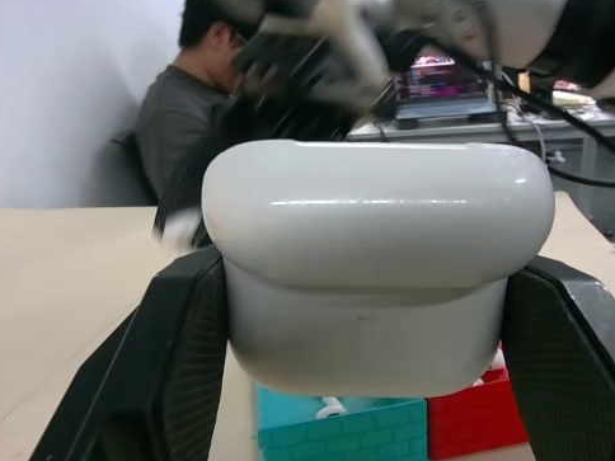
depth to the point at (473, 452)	25.1 cm
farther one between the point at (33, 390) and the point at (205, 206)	The point at (33, 390)
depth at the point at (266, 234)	7.5 cm
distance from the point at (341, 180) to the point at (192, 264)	2.9 cm
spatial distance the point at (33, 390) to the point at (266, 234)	34.9 cm
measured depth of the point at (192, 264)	8.5 cm
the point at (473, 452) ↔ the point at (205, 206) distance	22.9 cm
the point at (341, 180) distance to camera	7.6 cm
